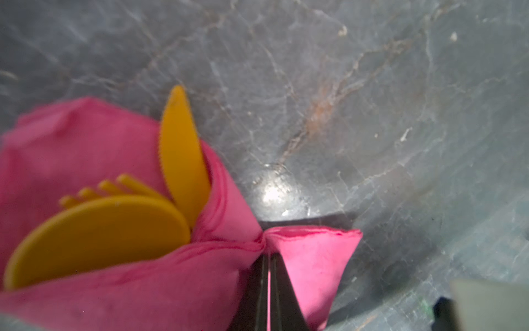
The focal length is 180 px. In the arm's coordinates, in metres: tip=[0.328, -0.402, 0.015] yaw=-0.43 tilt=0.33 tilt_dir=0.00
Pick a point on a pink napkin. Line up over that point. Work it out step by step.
Pink napkin: at (80, 141)
Where the gripper would land: (264, 259)
Gap right in the picture ~ -0.060 m
Gap up in the picture ~ 0.065 m
Picture right, in the arm's axes = (cos(yaw), sin(yaw)) = (cos(-0.43), sin(-0.43)) = (0.909, -0.417)
Picture up, in the arm's axes = (-sin(yaw), cos(yaw)) = (0.417, 0.909)
Move = gap right * picture right + gap up * picture up = -0.060 * (0.909, -0.417) + 0.065 * (0.417, 0.909) = (-0.027, 0.084) m
Target = tip + move = (0.328, -0.402) + (-0.027, 0.084) = (0.301, -0.318) m
Length of the move = sqrt((-0.027)**2 + 0.084**2) = 0.088 m
Lined up already (within 0.02 m)? 0.088 >= 0.02, so no
